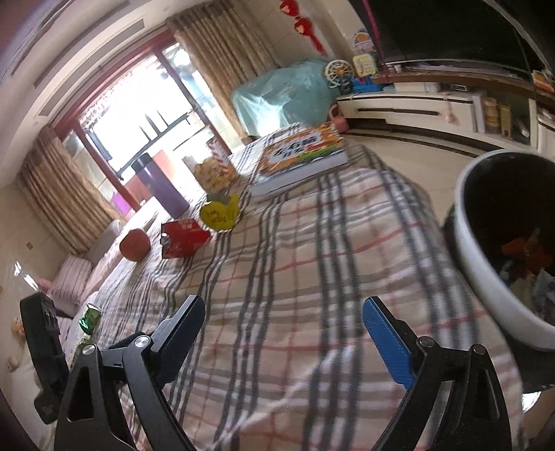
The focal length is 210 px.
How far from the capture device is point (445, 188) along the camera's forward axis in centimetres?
76.2

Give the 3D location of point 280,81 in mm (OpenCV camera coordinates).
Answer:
(-9, -1485, 1629)

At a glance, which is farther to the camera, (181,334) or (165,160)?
(165,160)

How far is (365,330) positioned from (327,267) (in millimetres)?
65

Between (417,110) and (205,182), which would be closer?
(205,182)

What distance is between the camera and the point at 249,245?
0.853ft

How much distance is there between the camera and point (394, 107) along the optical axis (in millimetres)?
1089

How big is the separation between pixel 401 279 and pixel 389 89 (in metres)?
1.556

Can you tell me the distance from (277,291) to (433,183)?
1020 mm

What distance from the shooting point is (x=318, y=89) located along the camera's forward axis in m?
1.455

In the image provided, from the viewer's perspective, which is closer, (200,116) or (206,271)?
(206,271)

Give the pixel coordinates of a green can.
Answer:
(89, 317)

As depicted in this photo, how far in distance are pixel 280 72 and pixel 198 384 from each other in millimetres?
2363

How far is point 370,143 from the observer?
1341 millimetres

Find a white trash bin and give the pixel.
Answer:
(486, 278)

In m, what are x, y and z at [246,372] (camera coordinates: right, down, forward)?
(-0.028, 0.109, 0.147)

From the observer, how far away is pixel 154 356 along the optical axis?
0.199ft

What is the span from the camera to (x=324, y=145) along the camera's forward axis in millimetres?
316

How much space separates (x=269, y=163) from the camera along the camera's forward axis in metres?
0.363
